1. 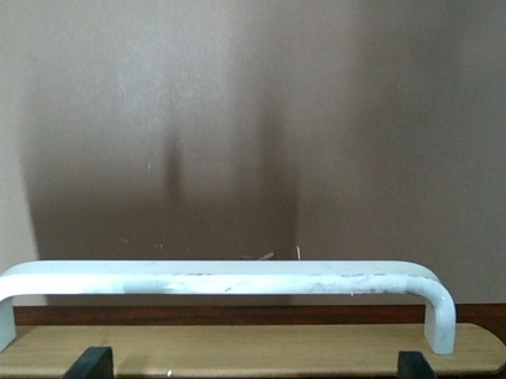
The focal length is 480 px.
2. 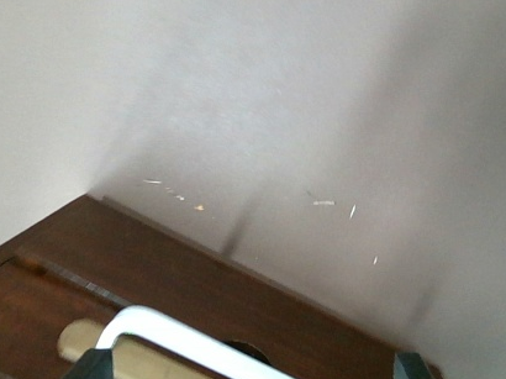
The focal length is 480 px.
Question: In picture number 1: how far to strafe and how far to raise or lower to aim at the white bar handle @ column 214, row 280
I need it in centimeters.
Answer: left 1.3, up 3.0

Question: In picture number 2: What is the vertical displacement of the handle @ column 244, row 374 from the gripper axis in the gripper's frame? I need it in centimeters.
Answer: down 4.8

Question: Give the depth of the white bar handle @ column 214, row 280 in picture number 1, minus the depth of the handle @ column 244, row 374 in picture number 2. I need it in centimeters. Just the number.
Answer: -9.6

